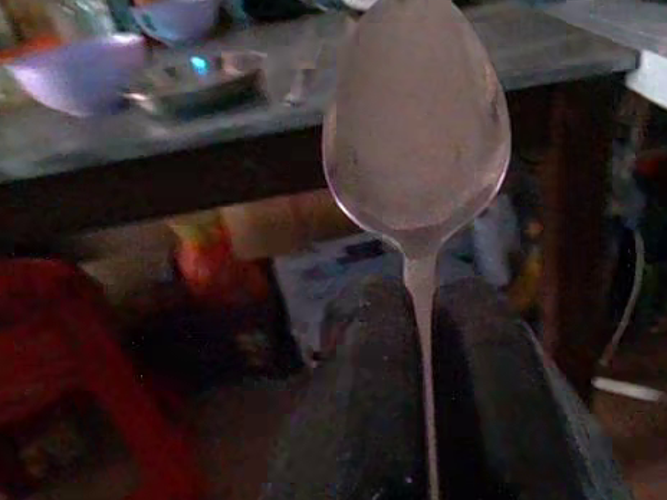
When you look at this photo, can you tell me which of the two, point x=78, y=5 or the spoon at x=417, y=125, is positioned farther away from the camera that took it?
Point x=78, y=5 is further.
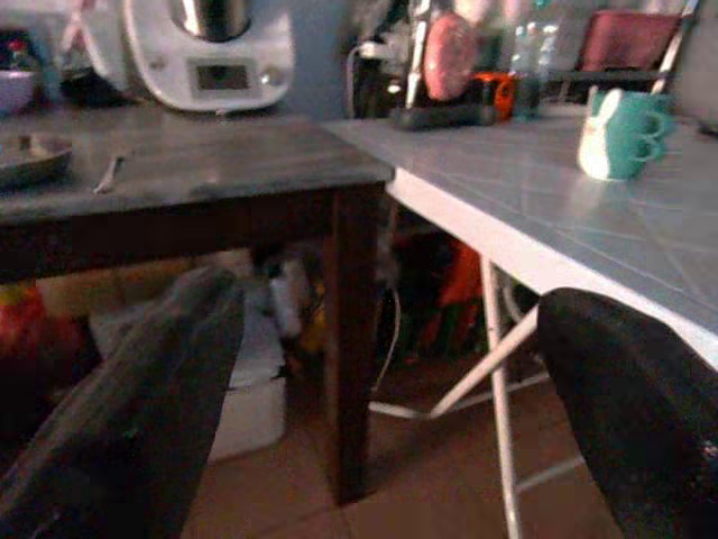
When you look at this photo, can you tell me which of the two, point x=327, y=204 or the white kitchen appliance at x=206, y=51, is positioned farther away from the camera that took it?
The white kitchen appliance at x=206, y=51 is further.
